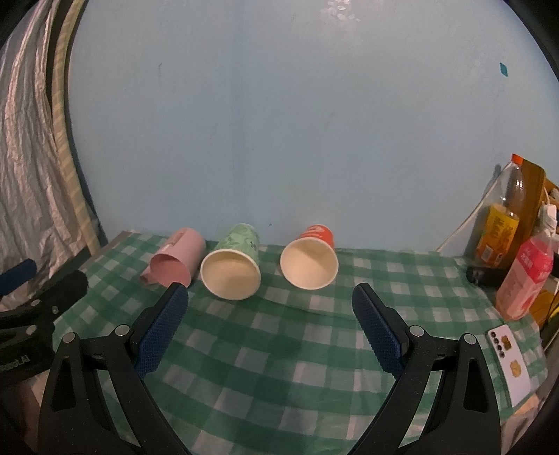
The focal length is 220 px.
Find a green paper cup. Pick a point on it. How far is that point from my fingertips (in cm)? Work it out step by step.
Where the fingertips would meet: at (273, 287), depth ~ 12.9 cm
Green paper cup: at (230, 272), depth ~ 33.4 cm
Forward = object depth - fingertip depth = 33.4 - 12.9 = 20.5 cm
Right of the fingertips ~ -6.7 cm
Down from the fingertips ~ 3.5 cm
Total distance = sqrt(forward**2 + right**2 + down**2) = sqrt(20.5**2 + (-6.7)**2 + 3.5**2) = 21.8 cm
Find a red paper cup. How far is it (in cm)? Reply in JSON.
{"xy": [309, 259], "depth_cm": 37.8}
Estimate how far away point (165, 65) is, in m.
0.296
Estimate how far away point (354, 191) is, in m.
0.360
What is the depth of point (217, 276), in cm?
31.7
